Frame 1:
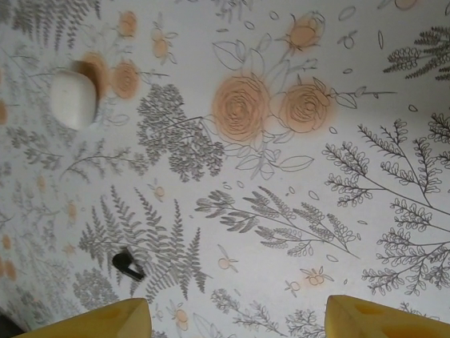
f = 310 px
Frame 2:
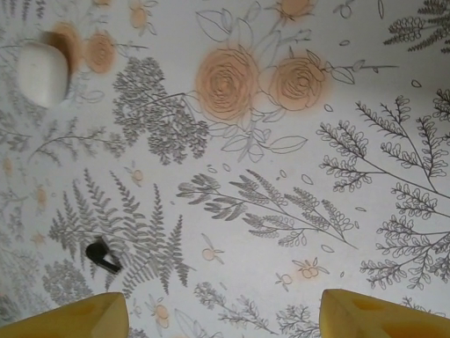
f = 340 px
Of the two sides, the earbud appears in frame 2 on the left.
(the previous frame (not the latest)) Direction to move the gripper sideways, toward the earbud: left.
